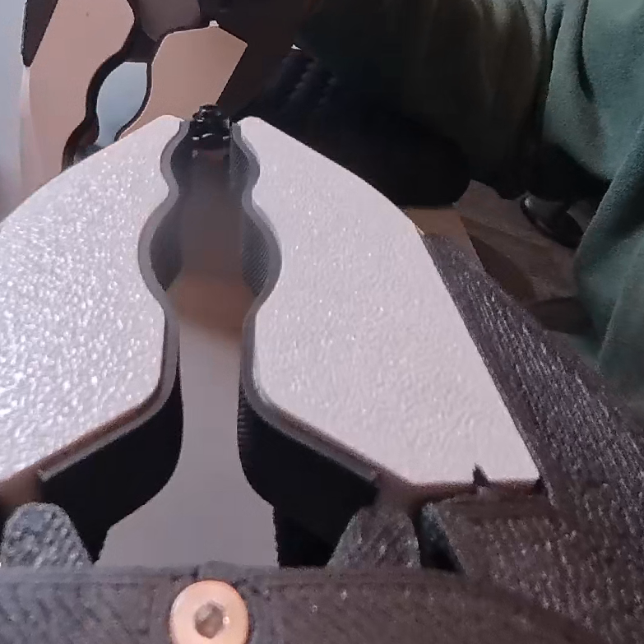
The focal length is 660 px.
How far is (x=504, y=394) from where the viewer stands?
0.08 m

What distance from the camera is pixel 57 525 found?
6.2 centimetres

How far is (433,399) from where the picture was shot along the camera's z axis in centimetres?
7.9

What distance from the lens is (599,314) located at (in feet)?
1.06

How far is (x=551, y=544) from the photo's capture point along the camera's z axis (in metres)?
0.07

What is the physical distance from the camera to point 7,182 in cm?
22.7

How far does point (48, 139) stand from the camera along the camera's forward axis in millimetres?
203

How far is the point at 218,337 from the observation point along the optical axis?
0.24 metres

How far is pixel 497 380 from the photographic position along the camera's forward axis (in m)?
0.08
